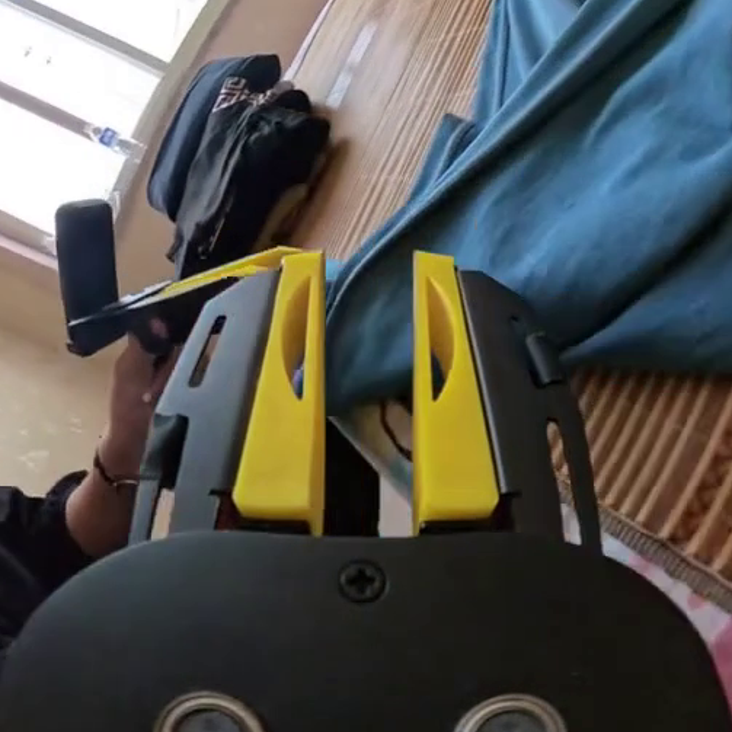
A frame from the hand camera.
Q1. is the camera less than 400 millimeters away from the surface at (216, 207)
Write 1 for yes and 0 for no.
A1. 0

Q2. The surface at (48, 349) is it farther from camera than the surface at (475, 336)? Write 1 for yes and 0 for no.
A2. 1

Q3. distance camera the surface at (393, 63)
I need it in mm.
A3. It's about 441 millimeters away.

Q4. Which is farther from the spot the photo was taken from, the surface at (689, 415) or the surface at (284, 438)?
A4. The surface at (689, 415), it's more distant.

Q5. Tell me how far into the scene the surface at (19, 415) sits, measured from the camera. I need it in mm.
A5. 1049 millimeters, roughly.

Q6. What is the direct line distance between the surface at (475, 336) and the surface at (48, 349) (mm)?
A6. Close to 1883 millimeters.

Q7. how far away is the surface at (284, 438) from the surface at (393, 63)
I need it in mm.
A7. ~552 millimeters

